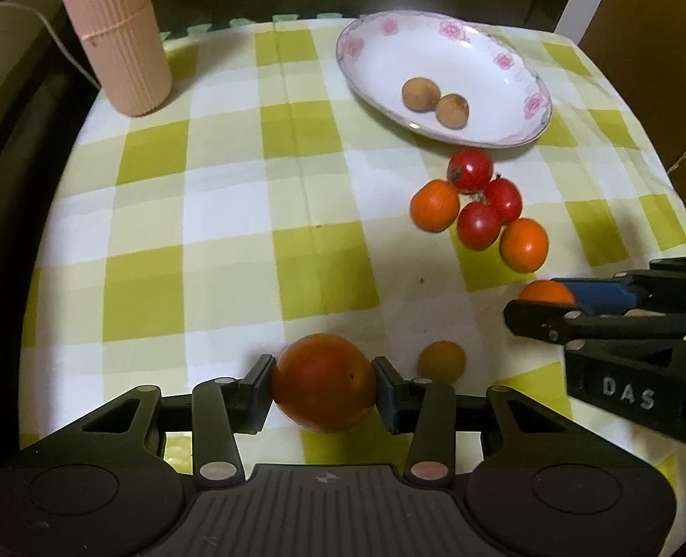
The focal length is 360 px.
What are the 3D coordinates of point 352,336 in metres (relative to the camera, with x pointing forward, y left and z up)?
(0.193, -0.005, -0.031)

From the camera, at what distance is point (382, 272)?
208 millimetres

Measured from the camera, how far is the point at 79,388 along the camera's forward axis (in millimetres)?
160

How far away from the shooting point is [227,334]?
186 mm

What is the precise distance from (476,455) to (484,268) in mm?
114

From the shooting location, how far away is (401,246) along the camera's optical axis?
216mm

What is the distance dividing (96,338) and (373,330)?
0.16 metres

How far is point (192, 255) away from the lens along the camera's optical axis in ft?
0.66

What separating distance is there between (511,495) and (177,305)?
18.7cm

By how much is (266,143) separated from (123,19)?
0.14m

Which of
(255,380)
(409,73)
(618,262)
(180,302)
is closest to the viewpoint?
(255,380)

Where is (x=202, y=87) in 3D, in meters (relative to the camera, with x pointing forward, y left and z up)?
(0.254, 0.116, 0.162)

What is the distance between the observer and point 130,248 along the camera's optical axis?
0.646 feet

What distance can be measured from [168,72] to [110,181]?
4.11 inches

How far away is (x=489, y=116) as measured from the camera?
0.839 ft

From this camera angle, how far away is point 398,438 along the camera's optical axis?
6.82 inches

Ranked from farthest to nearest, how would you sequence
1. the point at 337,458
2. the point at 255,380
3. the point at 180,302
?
the point at 180,302, the point at 337,458, the point at 255,380

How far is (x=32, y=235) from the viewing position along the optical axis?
187mm

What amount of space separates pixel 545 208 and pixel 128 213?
298 mm

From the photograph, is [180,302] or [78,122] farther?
[78,122]

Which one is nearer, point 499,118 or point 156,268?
point 156,268

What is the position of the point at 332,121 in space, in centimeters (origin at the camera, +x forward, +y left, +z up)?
(24.8, 0.7, 11.6)
